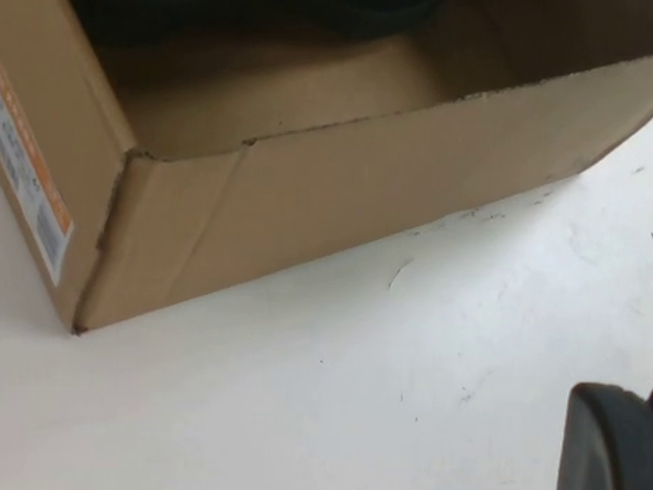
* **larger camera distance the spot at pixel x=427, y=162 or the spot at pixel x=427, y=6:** the spot at pixel x=427, y=6
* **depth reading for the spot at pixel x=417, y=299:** 40 cm
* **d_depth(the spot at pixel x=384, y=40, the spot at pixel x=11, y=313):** 15 cm
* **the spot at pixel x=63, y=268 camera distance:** 30 cm
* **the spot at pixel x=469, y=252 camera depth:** 43 cm
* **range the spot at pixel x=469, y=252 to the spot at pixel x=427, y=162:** 11 cm
